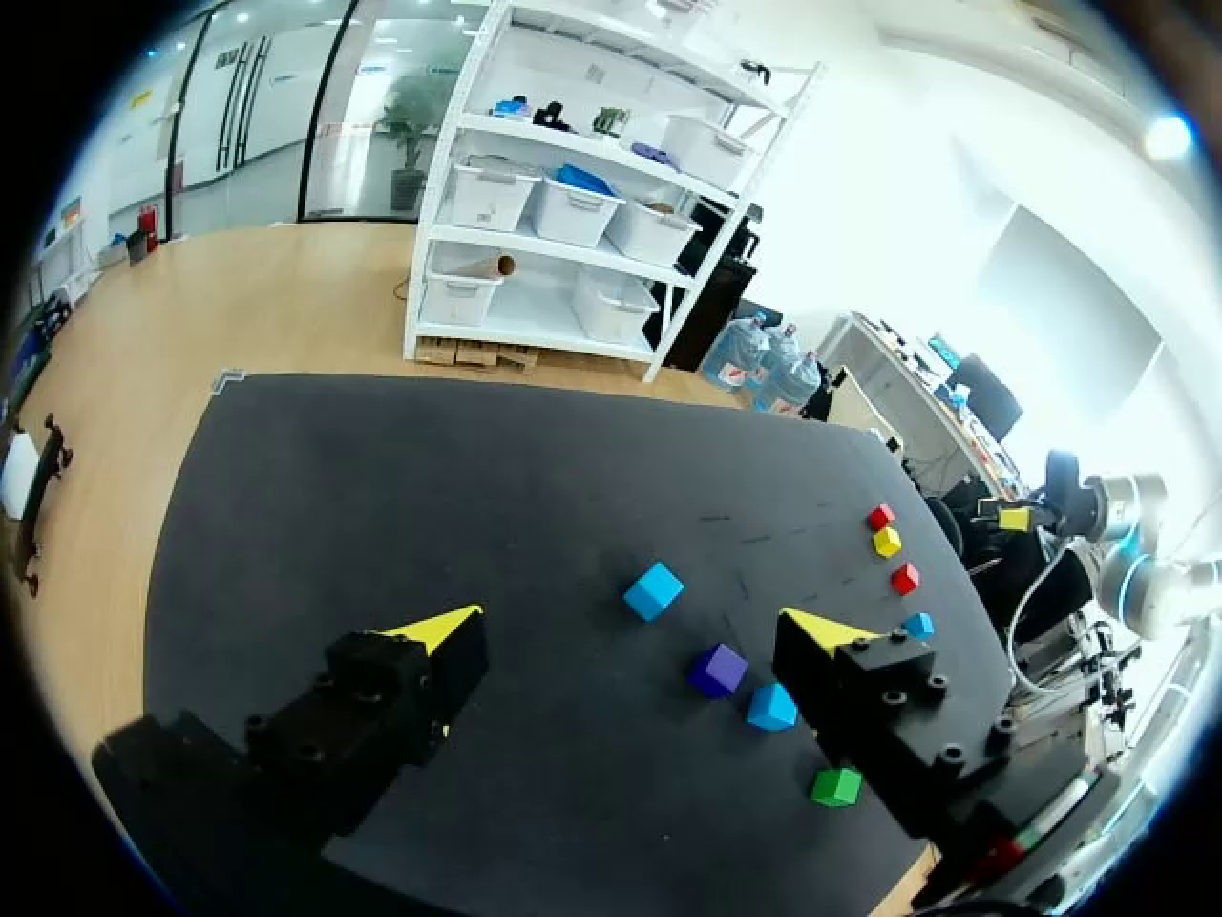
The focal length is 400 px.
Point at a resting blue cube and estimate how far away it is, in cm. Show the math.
Pixel: (659, 587)
Edge pixels: (635, 610), (671, 574)
Size in pixels = √((671 − 635)² + (610 − 574)²) = 51 px
Real size ≈ 4.0 cm
Distance = focal length × real size / size in pixels = 400 × 4.0 / 51 = 31.4 cm
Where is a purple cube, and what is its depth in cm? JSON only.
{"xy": [718, 669], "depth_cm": 26.5}
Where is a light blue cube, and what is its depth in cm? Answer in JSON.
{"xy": [774, 711], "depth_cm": 25.2}
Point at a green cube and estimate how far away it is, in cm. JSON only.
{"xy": [837, 782], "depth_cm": 22.1}
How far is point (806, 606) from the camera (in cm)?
38.1
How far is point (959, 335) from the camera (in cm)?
225.0
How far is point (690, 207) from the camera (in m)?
1.625
